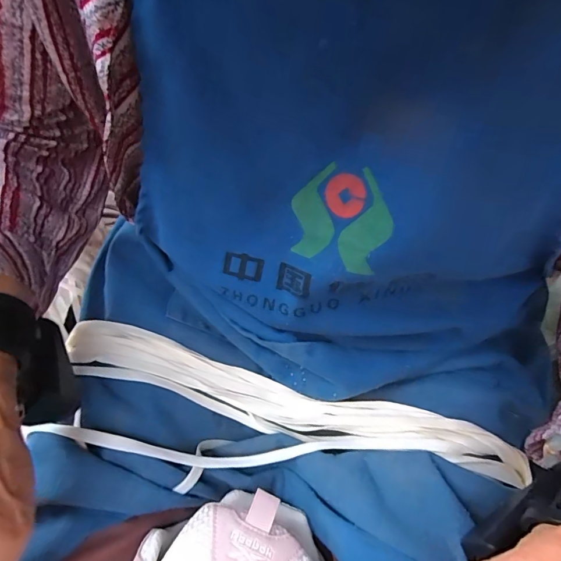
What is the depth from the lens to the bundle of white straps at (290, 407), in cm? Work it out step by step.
Edges: (66, 347), (532, 478)
True size across the view ≈ 37.6 cm
Apparent size = √((532 − 66)² + (478 − 347)²) = 484 px
Focal length ≈ 400 px
Distance = focal length × true size ÷ apparent size = 400 × 37.6 ÷ 484 = 31.1 cm
